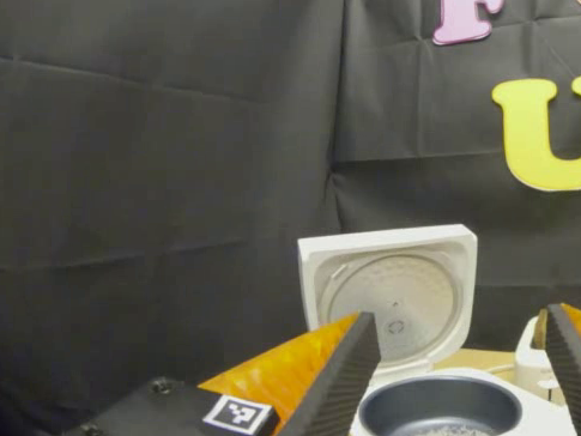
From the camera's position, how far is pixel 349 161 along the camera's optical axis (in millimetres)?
1198

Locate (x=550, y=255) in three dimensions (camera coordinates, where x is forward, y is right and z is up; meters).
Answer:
(0.792, 0.627, -0.135)

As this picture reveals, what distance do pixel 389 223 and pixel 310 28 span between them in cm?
77.8

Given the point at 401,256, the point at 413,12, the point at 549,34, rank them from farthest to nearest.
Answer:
1. the point at 413,12
2. the point at 549,34
3. the point at 401,256

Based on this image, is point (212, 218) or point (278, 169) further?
point (278, 169)

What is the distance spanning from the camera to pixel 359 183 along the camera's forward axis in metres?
1.167

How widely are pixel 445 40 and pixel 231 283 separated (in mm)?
1010

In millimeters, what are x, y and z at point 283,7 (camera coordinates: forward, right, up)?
(1066, -82, 734)

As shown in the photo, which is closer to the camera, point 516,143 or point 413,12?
point 516,143

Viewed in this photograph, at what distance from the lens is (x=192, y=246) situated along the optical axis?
3.035 ft

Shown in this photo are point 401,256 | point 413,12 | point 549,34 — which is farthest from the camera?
point 413,12

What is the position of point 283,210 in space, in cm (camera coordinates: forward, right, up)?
(111.5, -2.1, 2.4)

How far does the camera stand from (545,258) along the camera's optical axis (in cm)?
80.0

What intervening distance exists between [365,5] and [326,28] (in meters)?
0.191

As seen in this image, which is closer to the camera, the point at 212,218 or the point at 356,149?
the point at 212,218

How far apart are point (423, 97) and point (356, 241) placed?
75.0 cm

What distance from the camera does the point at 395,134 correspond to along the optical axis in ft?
3.559

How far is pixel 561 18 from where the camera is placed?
2.299 feet

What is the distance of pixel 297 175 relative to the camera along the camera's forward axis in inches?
45.28

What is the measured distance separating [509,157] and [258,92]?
72.3 centimetres

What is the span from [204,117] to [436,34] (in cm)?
75.7

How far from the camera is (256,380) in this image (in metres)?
0.113

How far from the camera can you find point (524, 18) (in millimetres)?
783
